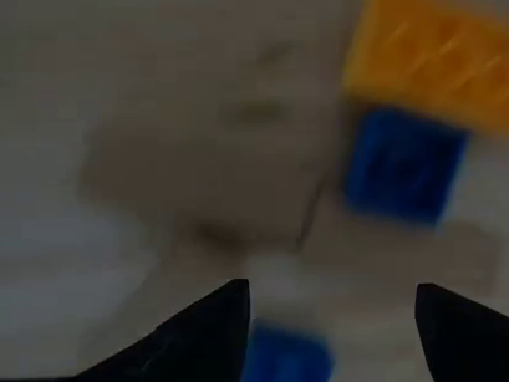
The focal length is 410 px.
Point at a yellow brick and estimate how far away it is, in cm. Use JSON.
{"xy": [443, 62], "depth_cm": 12.8}
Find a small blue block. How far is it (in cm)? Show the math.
Pixel: (411, 148)
Edge pixels: (388, 216), (419, 118)
Size in the image = √((419 − 388)² + (216 − 118)²) = 103 px
Actual size ≈ 3.4 cm
Distance = focal length × actual size ÷ size in the image = 410 × 3.4 ÷ 103 = 13.5 cm
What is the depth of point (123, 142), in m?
0.143
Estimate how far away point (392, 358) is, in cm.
17.2
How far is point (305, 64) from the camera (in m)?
0.143
